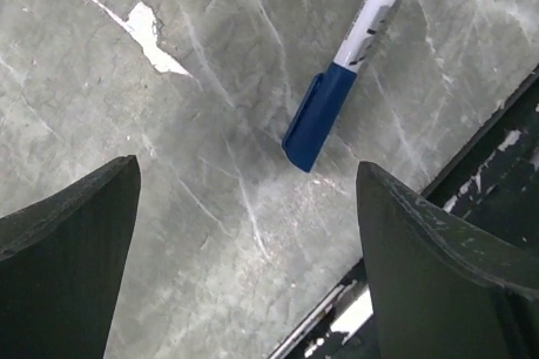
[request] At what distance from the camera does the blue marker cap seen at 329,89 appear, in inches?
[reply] 7.4 inches.
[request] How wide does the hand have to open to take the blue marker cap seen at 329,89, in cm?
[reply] 1.4 centimeters.
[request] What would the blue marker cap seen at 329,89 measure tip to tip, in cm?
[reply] 4.0 centimeters.
